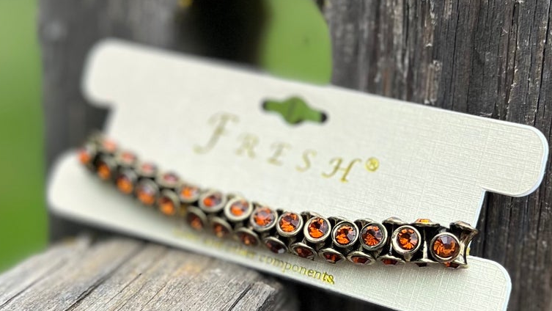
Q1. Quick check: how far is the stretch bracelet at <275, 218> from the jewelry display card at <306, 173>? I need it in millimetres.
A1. 11

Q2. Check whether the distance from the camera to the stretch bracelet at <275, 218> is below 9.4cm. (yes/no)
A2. No

